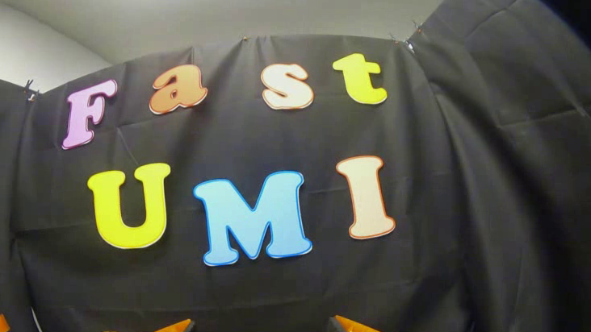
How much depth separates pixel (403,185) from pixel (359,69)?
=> Around 16.5cm
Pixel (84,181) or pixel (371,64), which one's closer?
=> Pixel (84,181)
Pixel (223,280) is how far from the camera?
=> Around 74.7cm
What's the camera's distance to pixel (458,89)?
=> Around 89.8cm
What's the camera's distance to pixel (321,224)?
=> Around 82.9cm
